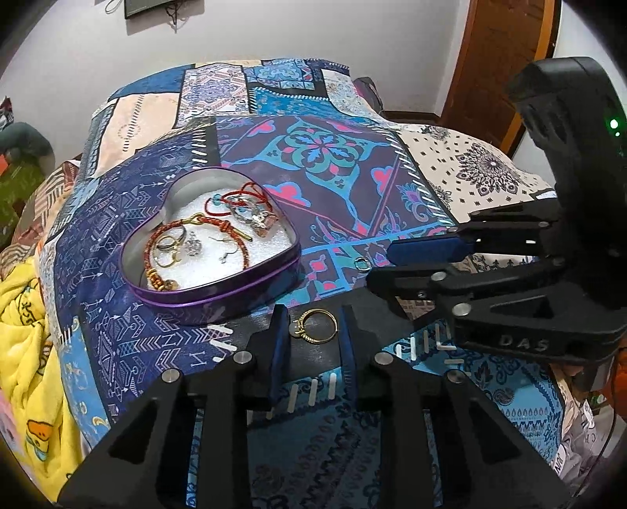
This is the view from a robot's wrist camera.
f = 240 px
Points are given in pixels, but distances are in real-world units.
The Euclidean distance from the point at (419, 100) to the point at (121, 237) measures 220.8cm.
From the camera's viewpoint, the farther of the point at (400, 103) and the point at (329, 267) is the point at (400, 103).
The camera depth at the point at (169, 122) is 38.7cm.
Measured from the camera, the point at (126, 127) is 33.5cm away.
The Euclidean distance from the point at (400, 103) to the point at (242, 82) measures 161.1cm.
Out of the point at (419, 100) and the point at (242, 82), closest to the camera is the point at (242, 82).
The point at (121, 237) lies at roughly 14.0cm from the camera.
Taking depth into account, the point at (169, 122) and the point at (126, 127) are 10.0cm apart.
